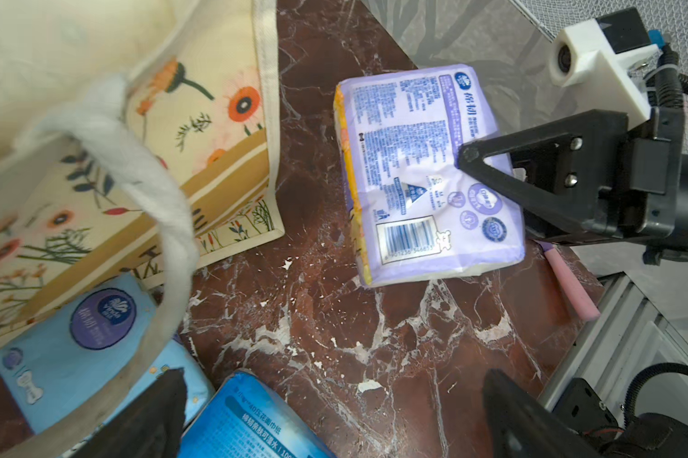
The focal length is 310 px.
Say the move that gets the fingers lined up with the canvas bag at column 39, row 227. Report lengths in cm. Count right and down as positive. -13.7, -1.9
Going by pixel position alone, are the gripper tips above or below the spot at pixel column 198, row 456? above
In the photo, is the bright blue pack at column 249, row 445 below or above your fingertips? below
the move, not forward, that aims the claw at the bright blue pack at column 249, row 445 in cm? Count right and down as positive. -6.8, 17.1
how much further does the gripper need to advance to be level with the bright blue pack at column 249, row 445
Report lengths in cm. 7.4
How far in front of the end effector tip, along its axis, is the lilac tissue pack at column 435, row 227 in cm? 10.5
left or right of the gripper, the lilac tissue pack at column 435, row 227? right
